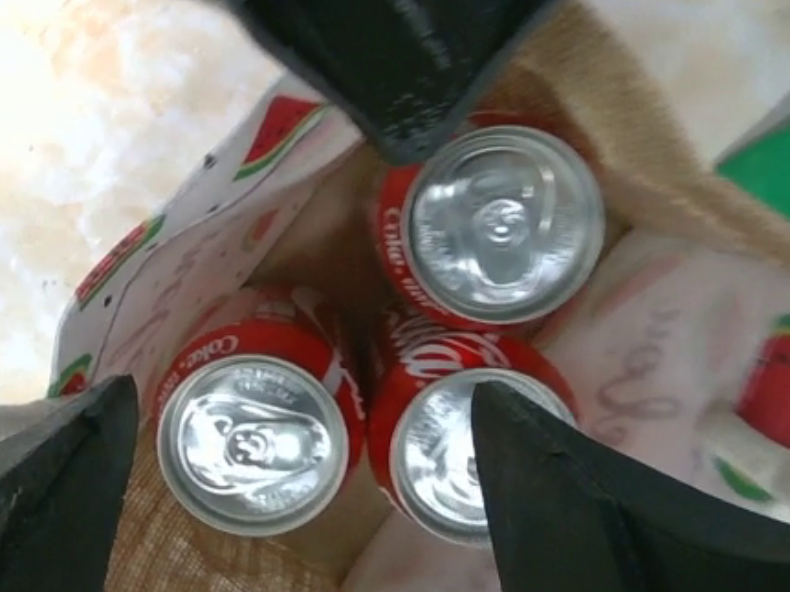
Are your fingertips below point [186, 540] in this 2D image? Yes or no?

no

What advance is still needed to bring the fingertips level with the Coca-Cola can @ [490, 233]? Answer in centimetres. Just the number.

5.6

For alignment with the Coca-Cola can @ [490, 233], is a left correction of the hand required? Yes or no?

no

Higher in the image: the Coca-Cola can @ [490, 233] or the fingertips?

the Coca-Cola can @ [490, 233]

